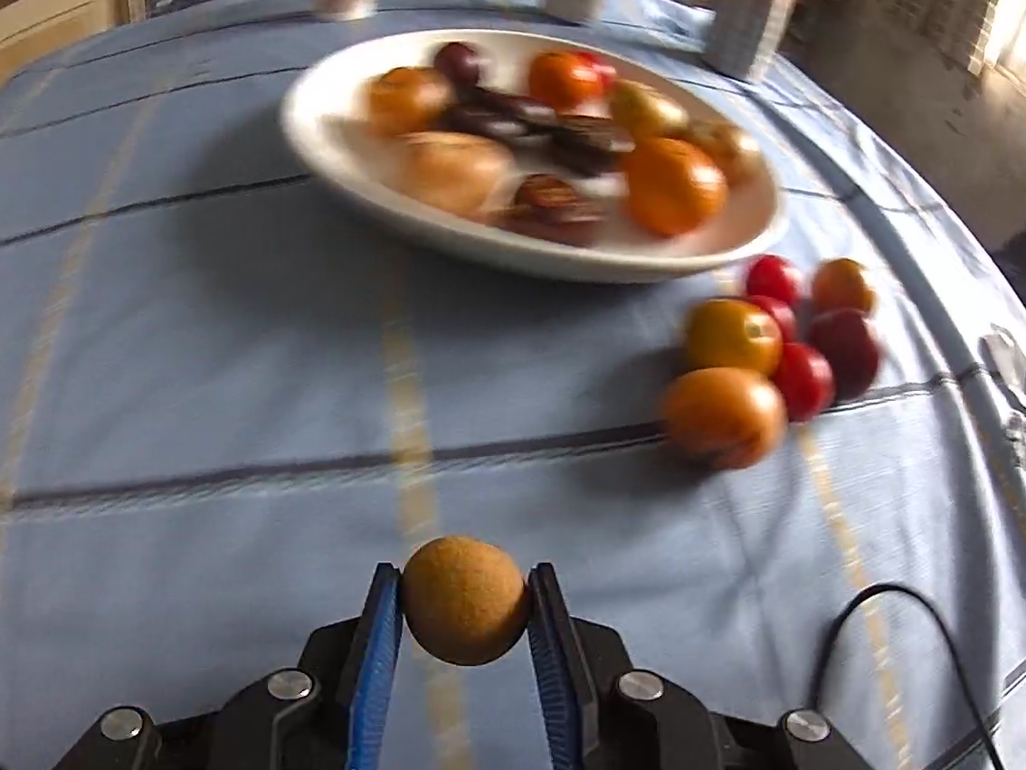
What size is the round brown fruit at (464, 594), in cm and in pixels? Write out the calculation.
Actual size ≈ 2.7 cm
Edges: (464, 537), (464, 665)
Apparent size = 665 - 537 = 128 px
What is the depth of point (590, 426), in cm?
18.9
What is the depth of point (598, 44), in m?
0.400
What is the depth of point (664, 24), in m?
0.477
